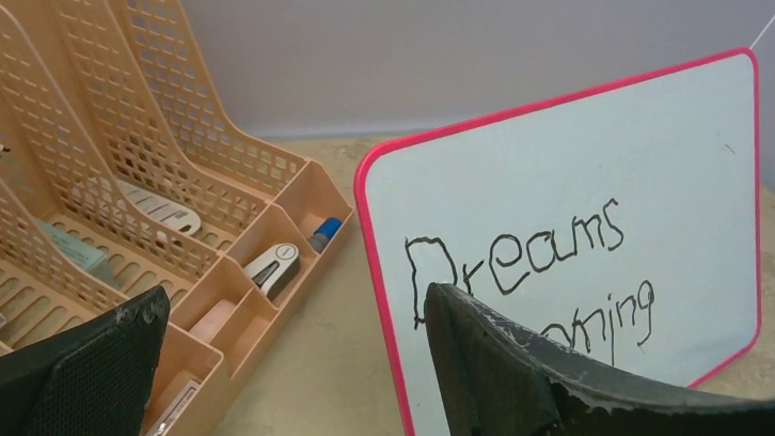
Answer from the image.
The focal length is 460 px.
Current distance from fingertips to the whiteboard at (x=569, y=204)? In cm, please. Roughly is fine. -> 26 cm.
